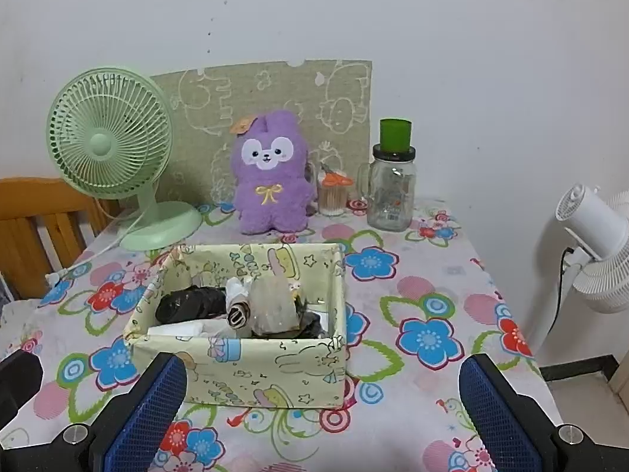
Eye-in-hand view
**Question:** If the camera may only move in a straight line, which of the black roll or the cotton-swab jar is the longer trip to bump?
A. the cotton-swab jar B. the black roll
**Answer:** A

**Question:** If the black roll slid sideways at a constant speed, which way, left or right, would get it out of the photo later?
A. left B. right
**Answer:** B

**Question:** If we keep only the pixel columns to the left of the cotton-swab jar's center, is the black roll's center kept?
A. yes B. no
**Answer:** A

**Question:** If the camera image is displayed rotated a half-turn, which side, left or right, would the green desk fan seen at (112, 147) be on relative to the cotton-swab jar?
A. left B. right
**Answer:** B

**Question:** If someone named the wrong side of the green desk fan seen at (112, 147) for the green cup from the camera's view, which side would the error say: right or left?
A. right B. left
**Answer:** B

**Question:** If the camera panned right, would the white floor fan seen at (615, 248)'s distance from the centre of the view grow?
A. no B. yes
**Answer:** A

